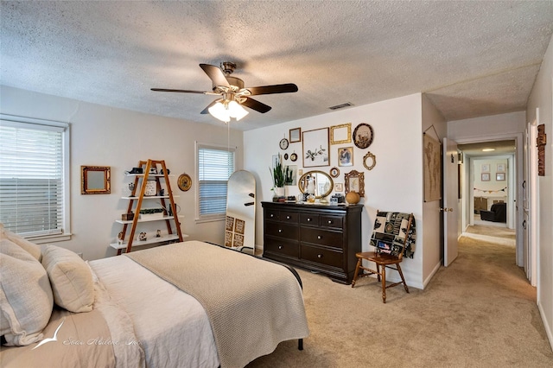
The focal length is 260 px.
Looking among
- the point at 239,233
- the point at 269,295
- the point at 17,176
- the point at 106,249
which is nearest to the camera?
the point at 269,295

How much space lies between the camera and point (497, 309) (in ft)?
8.63

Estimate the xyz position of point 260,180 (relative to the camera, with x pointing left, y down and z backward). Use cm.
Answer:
(31, -7, -502)

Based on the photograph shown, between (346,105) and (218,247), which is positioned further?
(346,105)

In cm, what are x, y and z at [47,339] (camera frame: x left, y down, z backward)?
(96, 65, -109)

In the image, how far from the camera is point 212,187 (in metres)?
4.75

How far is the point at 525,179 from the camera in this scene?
11.8 ft

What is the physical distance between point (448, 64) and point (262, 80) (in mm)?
1728

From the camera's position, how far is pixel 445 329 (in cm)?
228

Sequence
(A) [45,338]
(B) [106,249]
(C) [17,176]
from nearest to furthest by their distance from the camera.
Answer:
1. (A) [45,338]
2. (C) [17,176]
3. (B) [106,249]

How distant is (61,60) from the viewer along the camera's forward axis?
225 cm

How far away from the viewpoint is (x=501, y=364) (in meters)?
1.86

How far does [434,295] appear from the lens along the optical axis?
298cm

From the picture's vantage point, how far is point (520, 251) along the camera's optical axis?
398 centimetres

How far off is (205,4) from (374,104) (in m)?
2.63

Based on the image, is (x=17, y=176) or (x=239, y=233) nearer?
(x=17, y=176)

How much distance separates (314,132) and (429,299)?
2717mm

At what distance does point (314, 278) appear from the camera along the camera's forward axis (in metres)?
3.49

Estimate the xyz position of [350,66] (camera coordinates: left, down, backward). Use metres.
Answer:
(-0.68, -1.08, -2.39)

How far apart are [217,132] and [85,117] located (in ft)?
6.56

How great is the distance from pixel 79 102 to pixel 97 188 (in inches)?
44.0

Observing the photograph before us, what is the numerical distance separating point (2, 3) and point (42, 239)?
256cm

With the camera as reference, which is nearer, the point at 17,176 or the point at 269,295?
the point at 269,295
